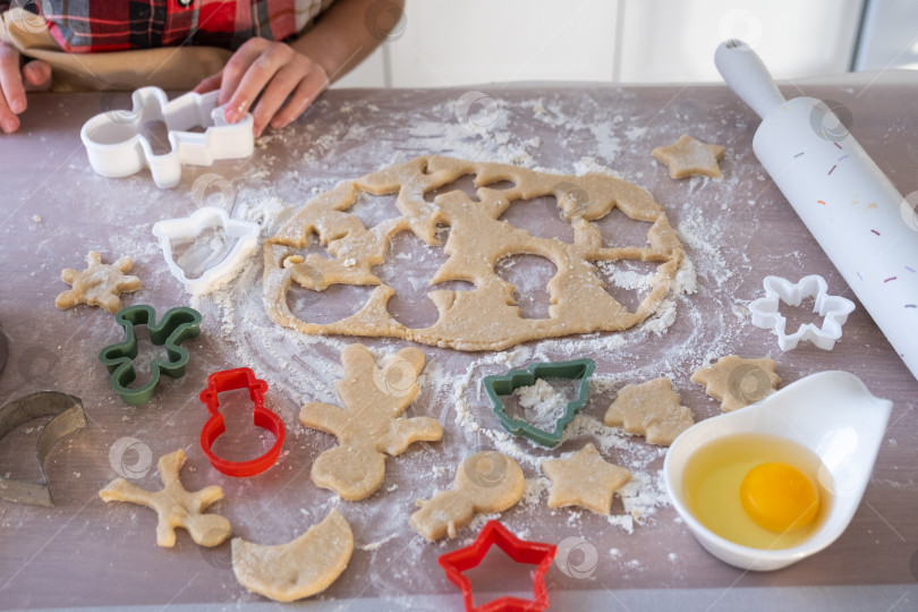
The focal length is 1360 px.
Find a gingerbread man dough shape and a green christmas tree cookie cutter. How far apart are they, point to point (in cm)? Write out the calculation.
Gingerbread man dough shape: at (368, 421), depth ≈ 90.0 cm
Green christmas tree cookie cutter: at (530, 379), depth ≈ 92.7 cm
Offset across the image ≈ 11.2 cm
Depth offset = 92.7 − 90.0 = 2.7 cm
Total distance = √(offset across the image² + depth offset²) = √(11.2² + 2.7²) = 11.5 cm
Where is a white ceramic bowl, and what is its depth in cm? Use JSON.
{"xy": [806, 424], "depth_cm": 86.1}
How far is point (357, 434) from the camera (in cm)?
89.1
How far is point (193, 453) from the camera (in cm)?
88.7
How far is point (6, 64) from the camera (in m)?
1.19
